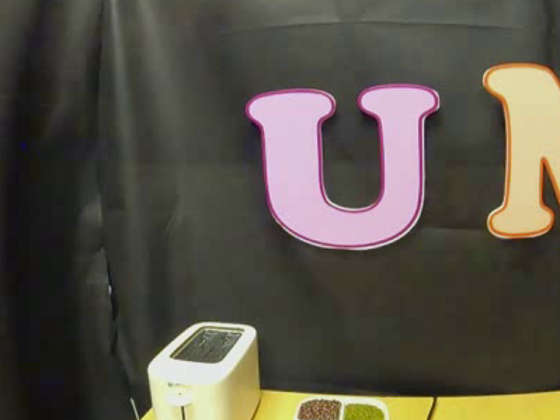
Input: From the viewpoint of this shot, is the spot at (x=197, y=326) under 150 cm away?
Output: yes
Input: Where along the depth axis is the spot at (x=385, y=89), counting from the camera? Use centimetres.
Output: Around 66.1 cm.
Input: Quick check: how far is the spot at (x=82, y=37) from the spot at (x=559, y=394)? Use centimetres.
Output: Close to 115.3 cm.
